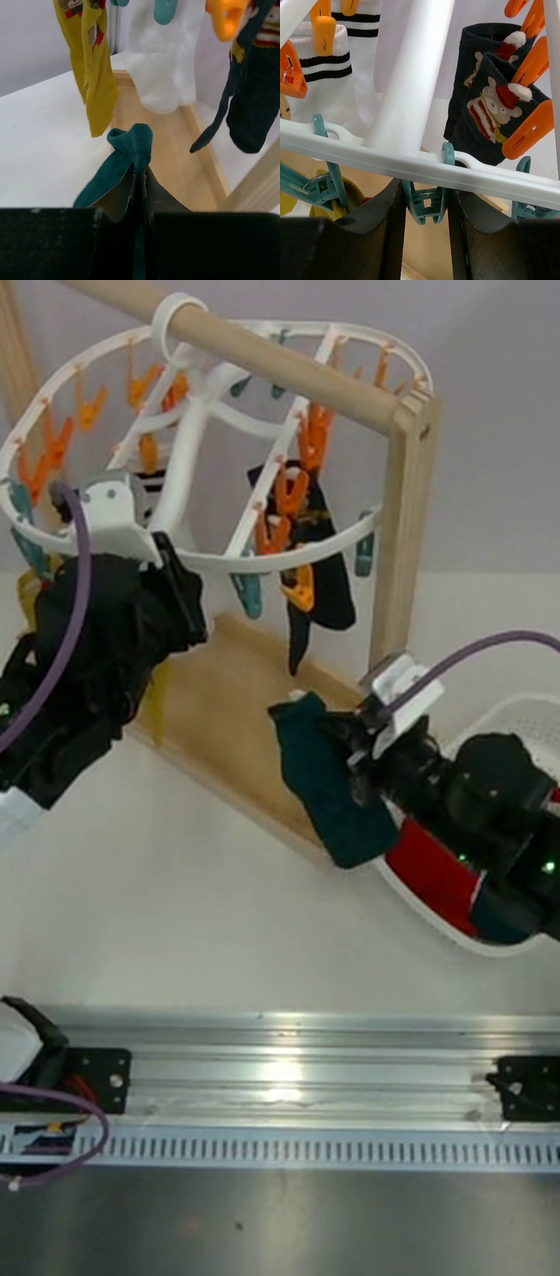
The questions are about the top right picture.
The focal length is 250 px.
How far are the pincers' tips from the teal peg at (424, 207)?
26 millimeters
